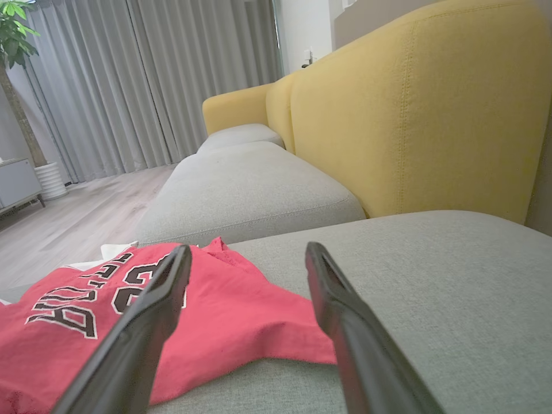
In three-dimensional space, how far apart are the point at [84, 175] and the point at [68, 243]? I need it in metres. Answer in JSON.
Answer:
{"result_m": 2.4}
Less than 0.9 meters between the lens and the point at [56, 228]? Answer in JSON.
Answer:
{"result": false}
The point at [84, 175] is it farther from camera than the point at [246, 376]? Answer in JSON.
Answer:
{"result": true}
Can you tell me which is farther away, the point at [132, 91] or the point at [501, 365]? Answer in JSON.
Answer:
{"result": "point at [132, 91]"}
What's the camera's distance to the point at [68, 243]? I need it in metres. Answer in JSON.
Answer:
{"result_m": 1.5}
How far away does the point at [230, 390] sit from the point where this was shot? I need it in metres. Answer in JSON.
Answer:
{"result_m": 0.2}
